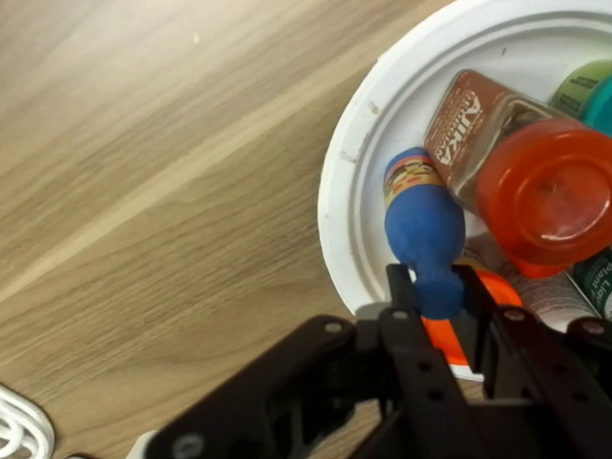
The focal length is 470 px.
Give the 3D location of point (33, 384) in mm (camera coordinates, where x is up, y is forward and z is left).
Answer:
(-105, 334, 183)

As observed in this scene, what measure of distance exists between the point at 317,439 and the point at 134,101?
7.65 inches

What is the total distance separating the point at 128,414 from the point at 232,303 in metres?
0.125

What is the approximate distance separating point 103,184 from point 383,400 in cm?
20.8

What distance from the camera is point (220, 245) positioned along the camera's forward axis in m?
0.273

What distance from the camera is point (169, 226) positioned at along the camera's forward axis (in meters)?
0.271

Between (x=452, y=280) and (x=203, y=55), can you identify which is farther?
(x=203, y=55)

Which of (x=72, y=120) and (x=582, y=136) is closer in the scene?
(x=582, y=136)

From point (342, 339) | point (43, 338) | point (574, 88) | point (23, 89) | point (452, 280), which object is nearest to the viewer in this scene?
point (342, 339)

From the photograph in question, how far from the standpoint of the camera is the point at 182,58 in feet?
0.759

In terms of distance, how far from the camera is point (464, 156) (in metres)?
0.166

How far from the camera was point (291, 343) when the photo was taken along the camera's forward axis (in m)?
0.114

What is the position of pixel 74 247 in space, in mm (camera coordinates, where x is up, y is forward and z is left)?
(-11, 283, 133)

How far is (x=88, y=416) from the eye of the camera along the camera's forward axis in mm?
342

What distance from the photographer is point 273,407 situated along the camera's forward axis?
0.094m

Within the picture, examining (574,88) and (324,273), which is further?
(324,273)

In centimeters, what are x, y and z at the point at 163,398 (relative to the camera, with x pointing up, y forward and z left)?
(-11.6, 32.9, 9.6)

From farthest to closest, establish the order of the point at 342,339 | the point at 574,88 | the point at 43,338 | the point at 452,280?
the point at 43,338, the point at 574,88, the point at 452,280, the point at 342,339

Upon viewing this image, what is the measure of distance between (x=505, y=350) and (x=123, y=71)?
0.215m

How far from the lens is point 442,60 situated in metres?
0.205

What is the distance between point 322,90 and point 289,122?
0.023 meters

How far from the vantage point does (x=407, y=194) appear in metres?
0.192

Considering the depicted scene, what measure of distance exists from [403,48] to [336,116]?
0.161ft
